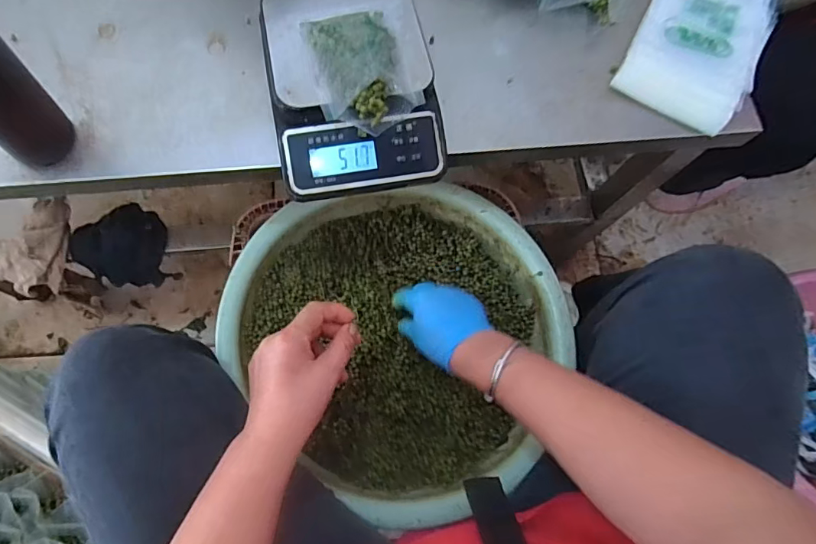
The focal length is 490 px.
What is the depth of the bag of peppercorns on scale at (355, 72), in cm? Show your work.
Endpoints: (346, 13), (379, 134)
True size ≈ 11.1 cm
Size in the image = √((379 − 346)² + (134 − 13)²) = 125 px
Depth = focal length × true size / size in the image = 490 × 11.1 / 125 = 43.5 cm
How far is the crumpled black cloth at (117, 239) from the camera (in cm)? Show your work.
Endpoints: (67, 244), (167, 244)
True size ≈ 14.7 cm
Size in the image = 167 − 67 = 100 px
Depth = focal length × true size / size in the image = 490 × 14.7 / 100 = 72.0 cm
